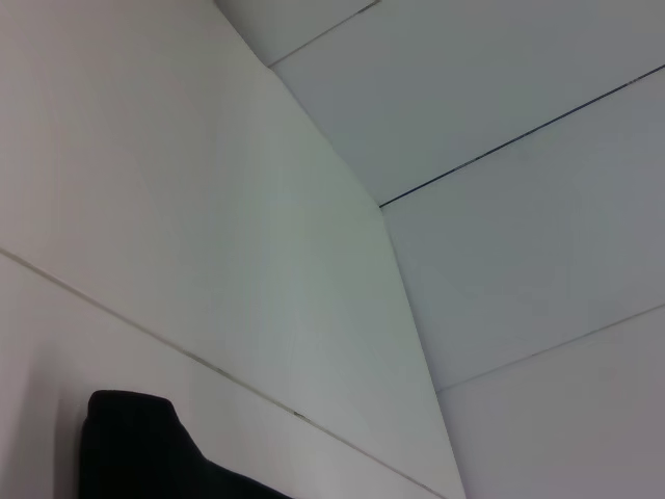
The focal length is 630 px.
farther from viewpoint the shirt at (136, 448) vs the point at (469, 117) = the point at (469, 117)
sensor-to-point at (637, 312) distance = 886 mm
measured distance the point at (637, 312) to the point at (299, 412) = 569 mm
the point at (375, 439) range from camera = 681 mm
